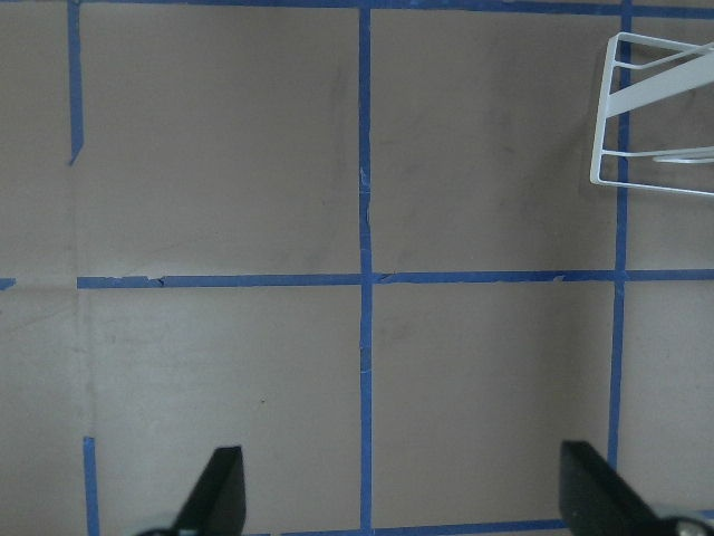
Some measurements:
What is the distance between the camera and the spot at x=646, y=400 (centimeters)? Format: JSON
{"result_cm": 49.6}

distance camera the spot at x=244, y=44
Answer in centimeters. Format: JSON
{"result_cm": 44.2}

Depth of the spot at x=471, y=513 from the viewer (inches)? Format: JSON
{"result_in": 19.3}

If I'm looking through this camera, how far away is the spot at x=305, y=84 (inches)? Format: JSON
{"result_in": 17.7}

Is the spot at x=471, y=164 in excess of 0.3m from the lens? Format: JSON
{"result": true}

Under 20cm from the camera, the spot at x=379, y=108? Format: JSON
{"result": false}

